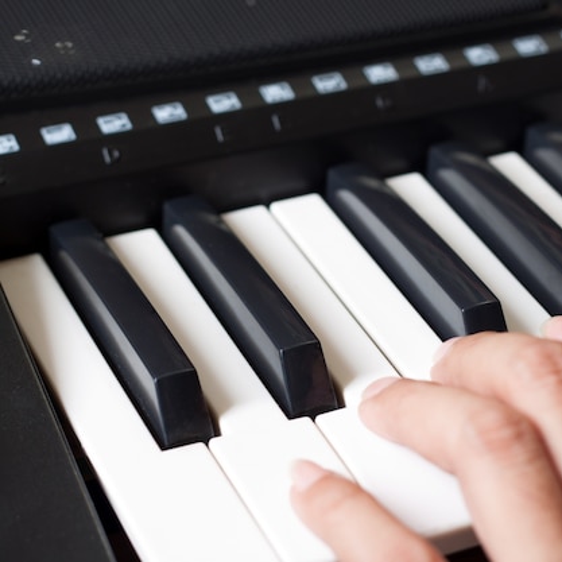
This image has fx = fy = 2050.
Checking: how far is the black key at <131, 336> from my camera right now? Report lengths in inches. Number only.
19
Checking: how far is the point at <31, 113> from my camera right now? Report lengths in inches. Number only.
20
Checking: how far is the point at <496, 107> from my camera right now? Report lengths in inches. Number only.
22
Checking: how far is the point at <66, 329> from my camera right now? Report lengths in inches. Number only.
19
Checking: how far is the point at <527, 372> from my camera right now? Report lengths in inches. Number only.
17
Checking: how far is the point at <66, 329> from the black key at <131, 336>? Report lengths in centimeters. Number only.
2
